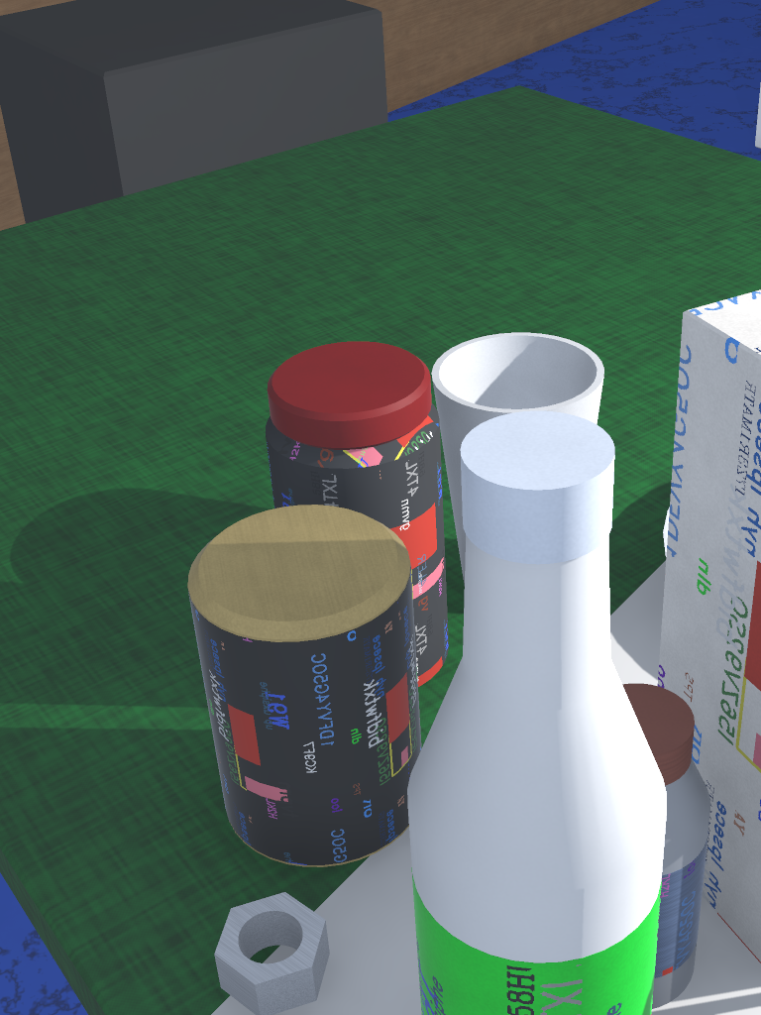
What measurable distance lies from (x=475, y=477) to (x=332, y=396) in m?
0.235

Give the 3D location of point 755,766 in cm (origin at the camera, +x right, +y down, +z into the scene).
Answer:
(11.2, 7.7, 40.5)

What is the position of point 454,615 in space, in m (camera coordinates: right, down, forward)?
(0.032, 0.047, 0.598)

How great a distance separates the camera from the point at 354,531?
1.510 ft

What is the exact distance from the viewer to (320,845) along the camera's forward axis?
0.470 metres

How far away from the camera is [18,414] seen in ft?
2.547

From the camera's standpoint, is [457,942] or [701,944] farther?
[701,944]

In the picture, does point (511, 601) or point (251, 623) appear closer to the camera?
point (511, 601)

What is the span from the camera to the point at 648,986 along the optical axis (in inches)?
13.09

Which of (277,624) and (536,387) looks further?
(536,387)

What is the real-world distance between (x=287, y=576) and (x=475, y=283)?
48.7 cm

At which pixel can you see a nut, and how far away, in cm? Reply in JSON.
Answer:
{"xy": [276, 977], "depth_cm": 42.3}

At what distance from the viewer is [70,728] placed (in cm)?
55.1

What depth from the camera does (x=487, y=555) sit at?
268 millimetres

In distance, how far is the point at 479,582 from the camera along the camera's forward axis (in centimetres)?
27.3

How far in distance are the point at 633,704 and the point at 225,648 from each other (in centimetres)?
12.9

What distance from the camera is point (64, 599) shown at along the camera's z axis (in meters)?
0.625

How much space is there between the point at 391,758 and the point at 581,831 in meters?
0.180
